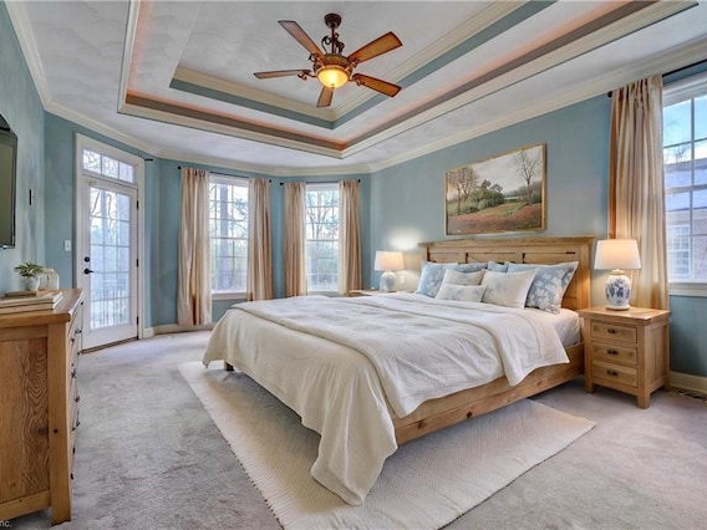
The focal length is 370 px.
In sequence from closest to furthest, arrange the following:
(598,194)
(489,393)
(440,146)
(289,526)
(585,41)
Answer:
(289,526) → (489,393) → (585,41) → (598,194) → (440,146)

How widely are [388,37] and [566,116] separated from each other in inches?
87.1

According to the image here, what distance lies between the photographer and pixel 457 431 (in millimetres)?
2357

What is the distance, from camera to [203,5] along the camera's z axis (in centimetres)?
290

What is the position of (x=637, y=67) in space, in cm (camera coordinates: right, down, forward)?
(241, -167, 305)

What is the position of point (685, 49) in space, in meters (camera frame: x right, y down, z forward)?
(2.58, -1.68, 2.79)

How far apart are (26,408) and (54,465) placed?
27 cm

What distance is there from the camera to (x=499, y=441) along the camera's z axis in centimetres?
222

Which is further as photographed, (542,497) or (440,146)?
(440,146)

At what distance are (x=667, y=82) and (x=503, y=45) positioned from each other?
4.52 feet

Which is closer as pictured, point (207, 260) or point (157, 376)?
point (157, 376)

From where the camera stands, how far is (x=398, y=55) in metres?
3.63

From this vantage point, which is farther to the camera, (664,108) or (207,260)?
(207,260)

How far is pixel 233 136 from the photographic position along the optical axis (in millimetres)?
4779

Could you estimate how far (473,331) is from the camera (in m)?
2.38

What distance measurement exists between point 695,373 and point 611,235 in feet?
4.17

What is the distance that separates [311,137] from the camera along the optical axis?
5.37 m

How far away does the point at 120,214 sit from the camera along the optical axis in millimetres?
4969

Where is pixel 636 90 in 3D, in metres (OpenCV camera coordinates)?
(2.41, -1.49, 3.07)

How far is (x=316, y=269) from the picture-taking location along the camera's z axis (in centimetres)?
663

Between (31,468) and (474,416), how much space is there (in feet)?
7.32

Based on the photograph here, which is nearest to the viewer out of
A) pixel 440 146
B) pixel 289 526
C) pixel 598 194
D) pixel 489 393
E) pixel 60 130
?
pixel 289 526

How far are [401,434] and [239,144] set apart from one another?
4.44 metres
